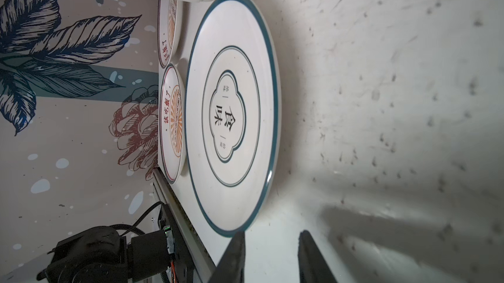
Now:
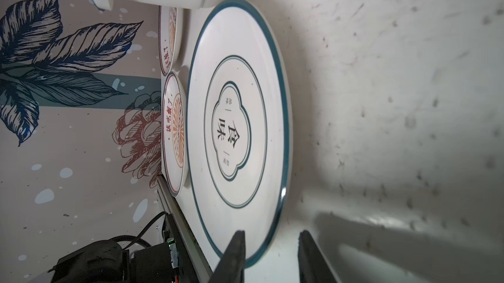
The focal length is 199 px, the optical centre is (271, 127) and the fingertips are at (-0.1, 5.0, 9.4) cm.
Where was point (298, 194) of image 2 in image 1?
[286, 167]
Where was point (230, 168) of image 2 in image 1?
[226, 150]
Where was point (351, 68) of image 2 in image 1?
[331, 53]
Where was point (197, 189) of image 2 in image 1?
[194, 173]
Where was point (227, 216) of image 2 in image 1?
[222, 195]
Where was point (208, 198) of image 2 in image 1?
[204, 181]
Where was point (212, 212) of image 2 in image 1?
[208, 193]
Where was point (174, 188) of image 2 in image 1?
[171, 176]
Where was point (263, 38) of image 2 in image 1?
[258, 28]
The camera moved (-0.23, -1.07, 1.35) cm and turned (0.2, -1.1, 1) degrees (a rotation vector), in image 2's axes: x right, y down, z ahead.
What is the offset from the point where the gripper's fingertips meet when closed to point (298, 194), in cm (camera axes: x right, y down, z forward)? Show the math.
Match in image 1: (286, 167)
Lens distortion: small, but non-square pixels can throw off triangulation
Depth by eye ~ 10.9 cm
Right of the camera ~ 1.5 cm
Down from the camera ~ 3.5 cm
From the fingertips = (right, down, depth) - fingertips = (1.5, 3.5, 10.9) - (-0.1, 5.0, 9.4) = (1.6, -1.5, 1.5) cm
Between the fingers? no
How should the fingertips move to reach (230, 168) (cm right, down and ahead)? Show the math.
Match in image 1: (226, 150)
Lens distortion: small, but non-square pixels can throw off triangulation
Depth by eye ~ 17.1 cm
Right of the camera ~ -3.5 cm
Down from the camera ~ 3.3 cm
From the fingertips = (right, down, depth) - fingertips = (-3.5, 3.3, 17.1) - (-0.1, 5.0, 9.4) = (-3.4, -1.7, 7.7) cm
Between the fingers? no
